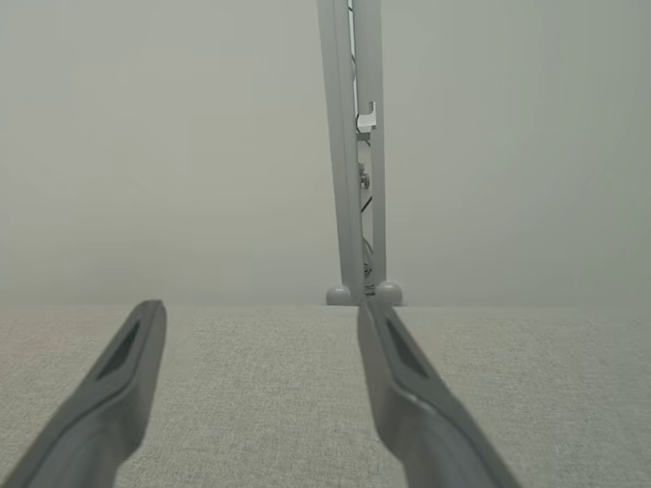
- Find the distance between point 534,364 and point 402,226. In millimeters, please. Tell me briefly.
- I'd say 367 mm.
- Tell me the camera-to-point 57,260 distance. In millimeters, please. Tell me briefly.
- Point 57,260 sits about 781 mm away.
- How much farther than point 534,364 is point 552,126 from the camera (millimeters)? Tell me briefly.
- 268 mm farther.
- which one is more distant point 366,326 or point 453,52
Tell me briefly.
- Point 453,52, I'd say.
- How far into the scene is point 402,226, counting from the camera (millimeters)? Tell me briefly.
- 699 mm, roughly.
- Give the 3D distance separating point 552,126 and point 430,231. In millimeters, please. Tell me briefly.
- Around 195 mm.
